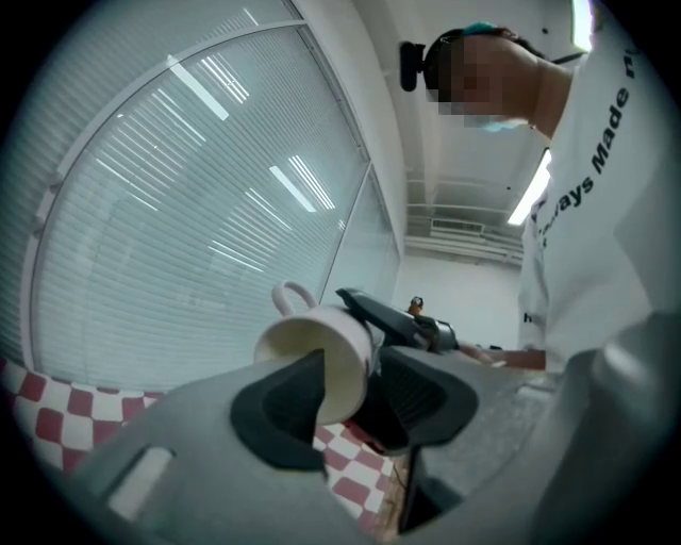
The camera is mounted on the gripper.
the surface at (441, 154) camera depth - 175.2cm
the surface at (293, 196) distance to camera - 63.7cm
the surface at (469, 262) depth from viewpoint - 285.8cm
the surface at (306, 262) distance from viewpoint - 78.9cm
